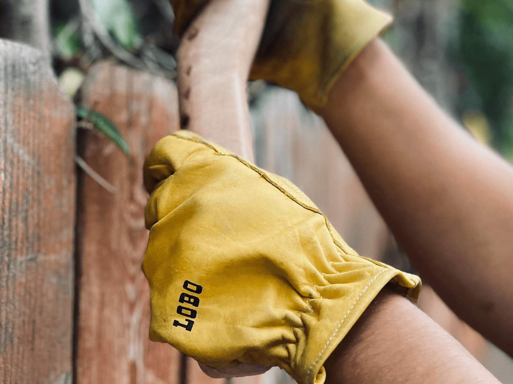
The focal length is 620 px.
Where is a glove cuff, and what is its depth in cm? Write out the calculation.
Pixel: (341, 323)
Edge pixels: (293, 377), (386, 265)
Span in the image = sqrt((386 - 293)^2 + (377 - 265)^2) = 146 px
Real span ≈ 8.1 cm
Distance = focal length * real span / span in the image = 620 * 8.1 / 146 = 34.4 cm
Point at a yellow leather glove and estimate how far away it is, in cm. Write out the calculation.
Pixel: (250, 264)
Edge pixels: (144, 172), (338, 342)
Span in the image = sqrt((338 - 144)^2 + (342 - 172)^2) = 258 px
Real span ≈ 15.3 cm
Distance = focal length * real span / span in the image = 620 * 15.3 / 258 = 36.8 cm
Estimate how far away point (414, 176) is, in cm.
53.7
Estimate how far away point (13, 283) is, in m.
0.45
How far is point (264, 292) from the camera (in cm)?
36.3
